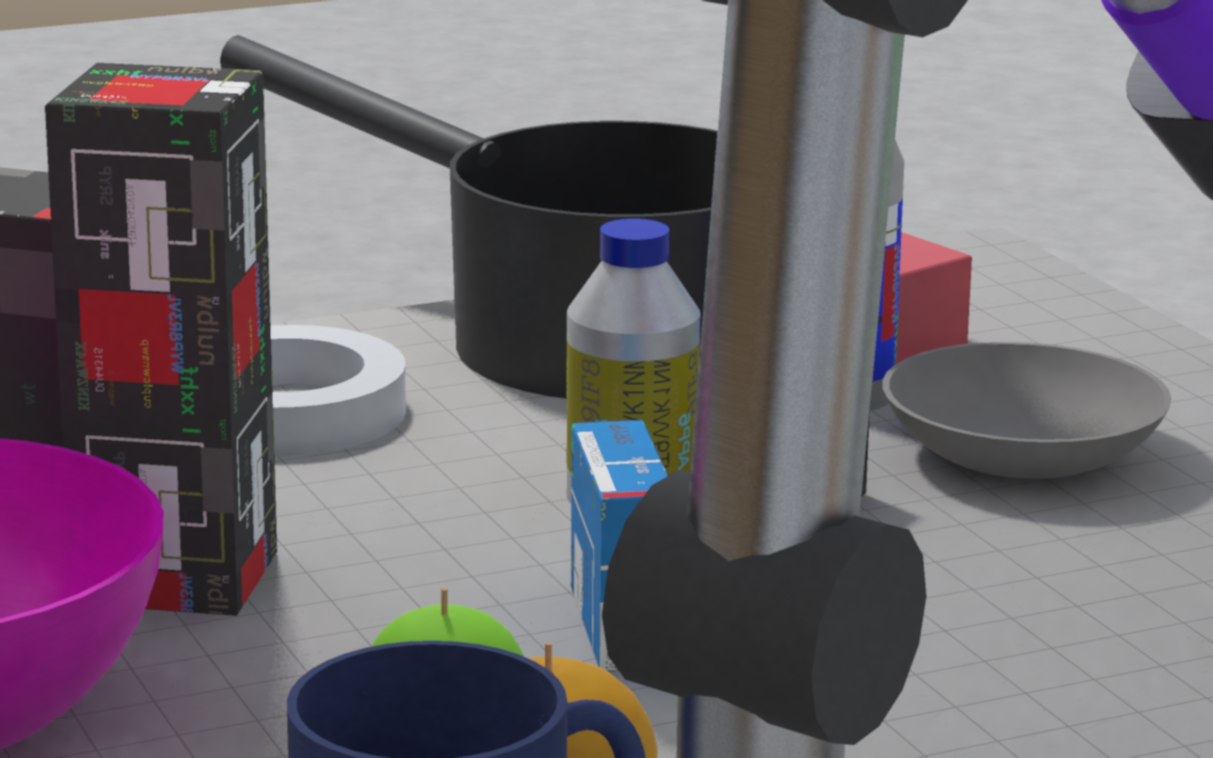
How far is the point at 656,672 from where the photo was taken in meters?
0.90

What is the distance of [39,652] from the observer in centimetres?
110.6

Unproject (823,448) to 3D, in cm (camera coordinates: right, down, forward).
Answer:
(6.0, 1.9, 87.2)

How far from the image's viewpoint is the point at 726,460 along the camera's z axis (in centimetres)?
87.7

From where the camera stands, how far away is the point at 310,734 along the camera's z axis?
0.94m

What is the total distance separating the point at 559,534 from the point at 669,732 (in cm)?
19.5

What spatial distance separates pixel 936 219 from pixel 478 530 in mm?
3331

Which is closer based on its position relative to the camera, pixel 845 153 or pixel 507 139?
pixel 845 153

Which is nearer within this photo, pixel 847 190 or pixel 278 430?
pixel 847 190

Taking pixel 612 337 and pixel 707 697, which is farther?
pixel 612 337

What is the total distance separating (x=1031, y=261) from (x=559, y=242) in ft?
1.15

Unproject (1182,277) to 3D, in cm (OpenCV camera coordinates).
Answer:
(80.7, -14.3, 439.9)

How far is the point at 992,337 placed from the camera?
161.6cm

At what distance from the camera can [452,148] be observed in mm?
1610

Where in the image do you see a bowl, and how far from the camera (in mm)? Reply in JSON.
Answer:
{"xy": [1025, 406], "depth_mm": 1499}

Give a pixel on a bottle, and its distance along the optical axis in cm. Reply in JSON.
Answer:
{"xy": [635, 344], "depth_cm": 135.5}

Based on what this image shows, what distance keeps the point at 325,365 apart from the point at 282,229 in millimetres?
3058

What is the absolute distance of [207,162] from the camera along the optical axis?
3.996 feet

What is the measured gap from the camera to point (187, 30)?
5.68 m
